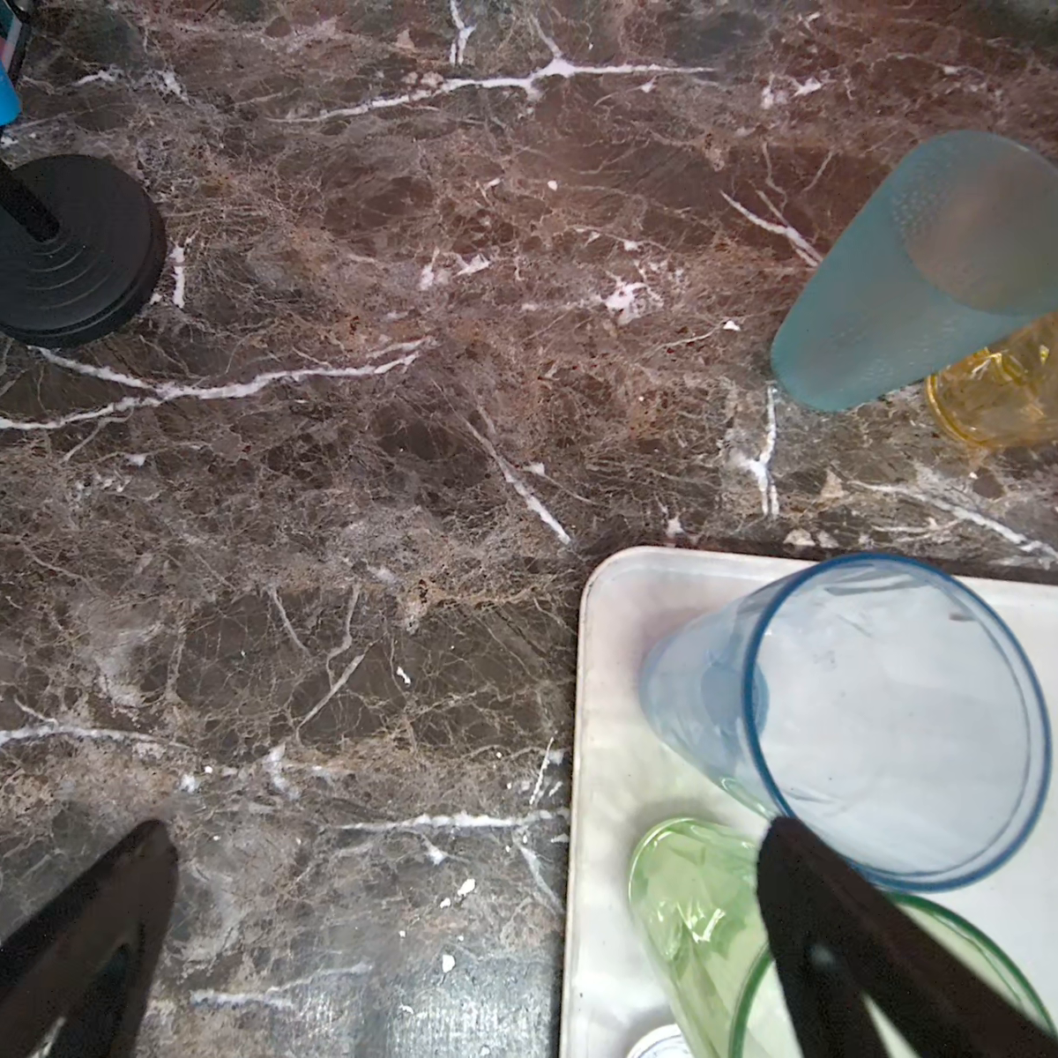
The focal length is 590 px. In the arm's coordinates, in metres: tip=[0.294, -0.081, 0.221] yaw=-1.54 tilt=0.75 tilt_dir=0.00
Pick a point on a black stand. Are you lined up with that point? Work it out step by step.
Black stand: pixel (62, 252)
Where the gripper would land if it went straight down: (453, 745)
Error right in the picture ≈ -0.220 m
Error up in the picture ≈ 0.247 m
Picture right, in the arm's axes = (cos(yaw), sin(yaw)) = (cos(-1.54), sin(-1.54)) = (0.031, -1.000)
Picture up, in the arm's axes = (-sin(yaw), cos(yaw)) = (1.000, 0.031)
Move = error right × picture right + error up × picture up = -0.220 × (0.031, -1.000) + 0.247 × (1.000, 0.031) = (0.240, 0.228) m
Target = tip + move = (0.294, -0.081) + (0.240, 0.228) = (0.534, 0.147) m
Length of the move = √(0.240² + 0.228²) = 0.331 m
Lined up (within 0.02 m)? 0.331 ≥ 0.02, so no
